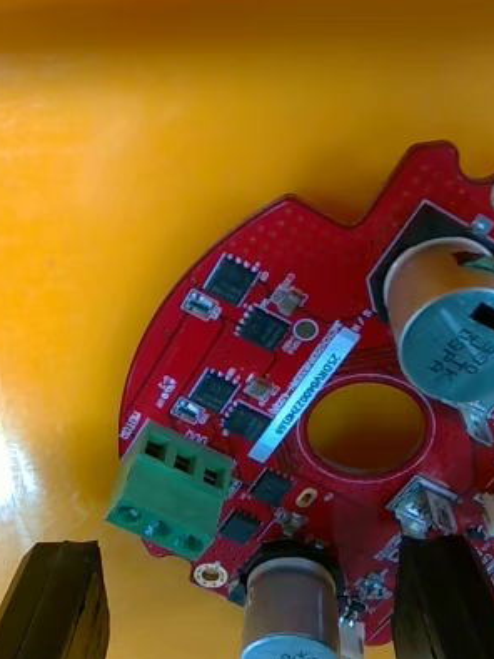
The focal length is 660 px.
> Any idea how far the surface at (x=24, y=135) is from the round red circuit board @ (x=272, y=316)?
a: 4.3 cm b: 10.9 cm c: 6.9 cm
a: 4.3 cm
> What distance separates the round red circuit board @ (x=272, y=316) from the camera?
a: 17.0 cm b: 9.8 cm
b: 9.8 cm
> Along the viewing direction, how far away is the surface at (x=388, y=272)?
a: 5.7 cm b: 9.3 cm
b: 9.3 cm
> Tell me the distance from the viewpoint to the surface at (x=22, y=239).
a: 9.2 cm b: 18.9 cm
a: 9.2 cm
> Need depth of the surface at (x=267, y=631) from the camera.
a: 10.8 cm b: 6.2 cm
a: 10.8 cm
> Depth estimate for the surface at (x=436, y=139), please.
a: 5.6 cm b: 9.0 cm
b: 9.0 cm
